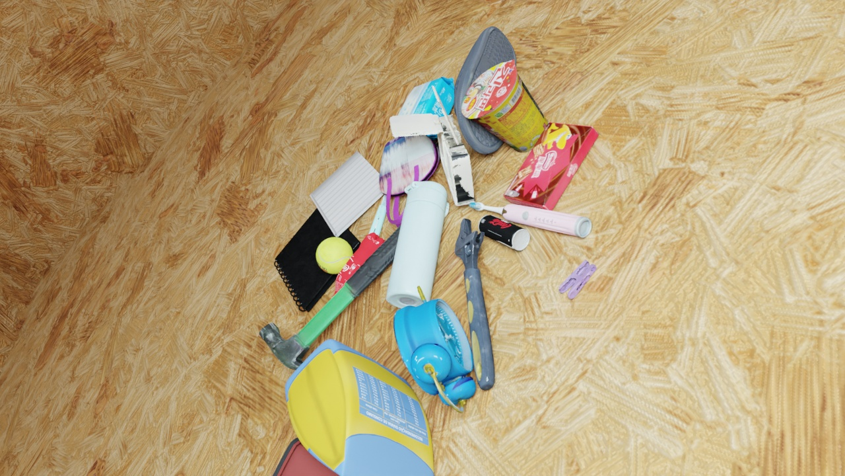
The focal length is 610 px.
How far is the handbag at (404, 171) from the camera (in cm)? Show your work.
Opposite edges: (434, 141), (386, 215)
True size ≈ 15.6 cm
Apparent size = √((434 − 386)² + (215 − 141)²) = 88 px
Distance from the camera = focal length × true size / apparent size = 610 × 15.6 / 88 = 108.1 cm
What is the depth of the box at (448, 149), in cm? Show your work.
Opposite edges: (400, 110), (457, 206)
True size ≈ 17.2 cm
Apparent size = √((457 − 400)² + (206 − 110)²) = 112 px
Distance from the camera = focal length × true size / apparent size = 610 × 17.2 / 112 = 93.7 cm
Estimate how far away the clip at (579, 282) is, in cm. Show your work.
Opposite edges: (594, 264), (568, 298)
True size ≈ 5.2 cm
Apparent size = √((594 − 568)² + (298 − 264)²) = 43 px
Distance from the camera = focal length × true size / apparent size = 610 × 5.2 / 43 = 73.8 cm
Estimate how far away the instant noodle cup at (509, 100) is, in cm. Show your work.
Opposite edges: (475, 79), (546, 126)
True size ≈ 12.8 cm
Apparent size = √((546 − 475)² + (126 − 79)²) = 85 px
Distance from the camera = focal length × true size / apparent size = 610 × 12.8 / 85 = 91.9 cm
